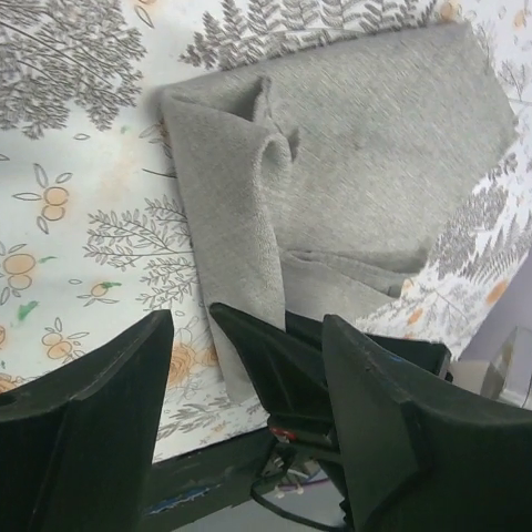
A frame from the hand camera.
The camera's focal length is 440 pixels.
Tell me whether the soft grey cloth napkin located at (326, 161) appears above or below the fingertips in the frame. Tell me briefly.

In the frame, the soft grey cloth napkin located at (326, 161) is above the fingertips.

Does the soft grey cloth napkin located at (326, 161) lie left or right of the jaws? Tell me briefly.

I'm going with right.

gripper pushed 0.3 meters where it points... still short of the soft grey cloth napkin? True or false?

false

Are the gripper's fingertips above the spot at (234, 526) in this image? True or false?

True.

